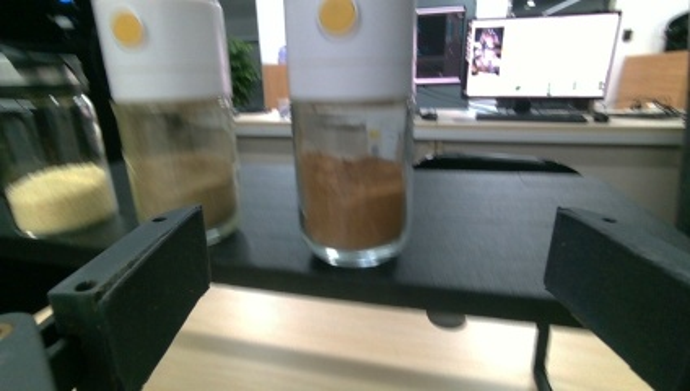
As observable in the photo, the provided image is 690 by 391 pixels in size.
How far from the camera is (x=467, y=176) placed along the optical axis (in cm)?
31.6

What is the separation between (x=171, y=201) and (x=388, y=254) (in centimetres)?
11.6

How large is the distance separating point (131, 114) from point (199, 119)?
31mm

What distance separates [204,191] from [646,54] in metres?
4.471

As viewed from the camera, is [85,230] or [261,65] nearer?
[85,230]

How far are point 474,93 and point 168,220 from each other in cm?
175.1

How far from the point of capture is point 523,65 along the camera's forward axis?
154.6 cm

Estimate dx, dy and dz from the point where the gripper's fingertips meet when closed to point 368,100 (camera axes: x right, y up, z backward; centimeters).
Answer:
(0.1, 4.5, -3.1)

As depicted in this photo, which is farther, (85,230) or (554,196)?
(554,196)

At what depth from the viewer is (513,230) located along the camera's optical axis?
211 millimetres

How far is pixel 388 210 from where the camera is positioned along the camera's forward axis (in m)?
0.164

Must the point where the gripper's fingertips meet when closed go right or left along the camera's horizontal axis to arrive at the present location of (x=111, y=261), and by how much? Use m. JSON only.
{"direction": "left", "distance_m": 0.052}

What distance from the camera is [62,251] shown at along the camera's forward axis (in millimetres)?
213

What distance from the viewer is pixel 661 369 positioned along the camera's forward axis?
2.52 inches

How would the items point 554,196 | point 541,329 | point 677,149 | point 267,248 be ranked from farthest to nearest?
point 677,149 > point 541,329 > point 554,196 > point 267,248

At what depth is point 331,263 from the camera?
0.178m

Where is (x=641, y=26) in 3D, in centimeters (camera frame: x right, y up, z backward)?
(299.0, 167.5, -352.2)

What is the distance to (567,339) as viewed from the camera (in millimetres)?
424

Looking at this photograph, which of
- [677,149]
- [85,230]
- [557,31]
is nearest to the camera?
[85,230]

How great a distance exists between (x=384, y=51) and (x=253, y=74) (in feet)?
15.501

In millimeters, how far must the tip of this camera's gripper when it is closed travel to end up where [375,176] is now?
47

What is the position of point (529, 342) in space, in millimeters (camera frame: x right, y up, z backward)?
(222, -178, -419)

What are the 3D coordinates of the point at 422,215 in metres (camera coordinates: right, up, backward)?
(0.052, -0.015, -0.236)

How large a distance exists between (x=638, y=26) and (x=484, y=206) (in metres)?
4.673

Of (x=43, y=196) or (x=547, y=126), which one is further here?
(x=547, y=126)

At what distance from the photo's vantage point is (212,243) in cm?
20.5

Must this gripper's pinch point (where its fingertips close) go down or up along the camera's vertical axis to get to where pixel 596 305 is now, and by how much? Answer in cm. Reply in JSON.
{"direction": "down", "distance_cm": 1.8}
